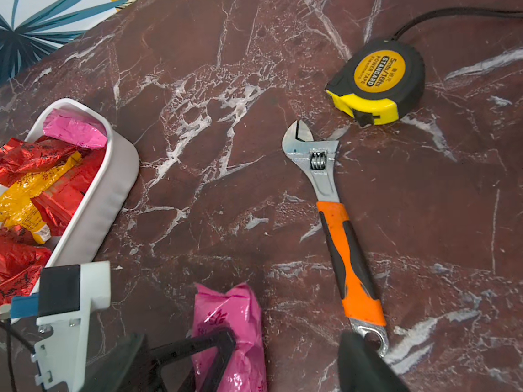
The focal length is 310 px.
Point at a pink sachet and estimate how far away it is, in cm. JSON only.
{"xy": [70, 128], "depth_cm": 32.6}
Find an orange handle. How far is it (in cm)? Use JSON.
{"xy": [362, 305], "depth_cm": 24.2}
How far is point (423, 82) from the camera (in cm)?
25.8
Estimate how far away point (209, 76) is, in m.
0.401
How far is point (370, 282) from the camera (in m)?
0.247
